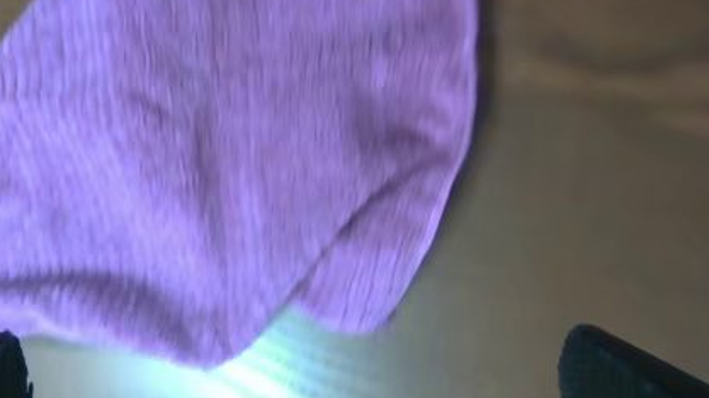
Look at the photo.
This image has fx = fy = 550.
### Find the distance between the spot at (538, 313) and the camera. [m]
0.25 meters

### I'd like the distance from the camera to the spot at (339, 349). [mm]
272 millimeters

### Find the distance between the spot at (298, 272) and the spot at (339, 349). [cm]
5 centimeters

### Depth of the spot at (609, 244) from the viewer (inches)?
10 inches

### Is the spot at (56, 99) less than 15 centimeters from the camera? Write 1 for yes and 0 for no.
0

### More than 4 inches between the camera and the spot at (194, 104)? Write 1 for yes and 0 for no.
1

